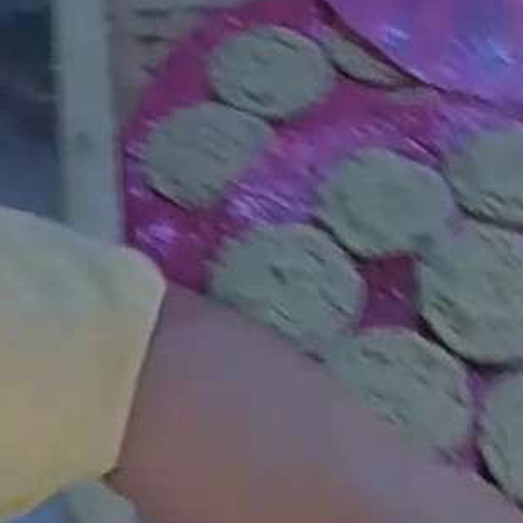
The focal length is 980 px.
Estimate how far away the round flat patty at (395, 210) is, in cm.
57.5
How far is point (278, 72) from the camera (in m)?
0.65
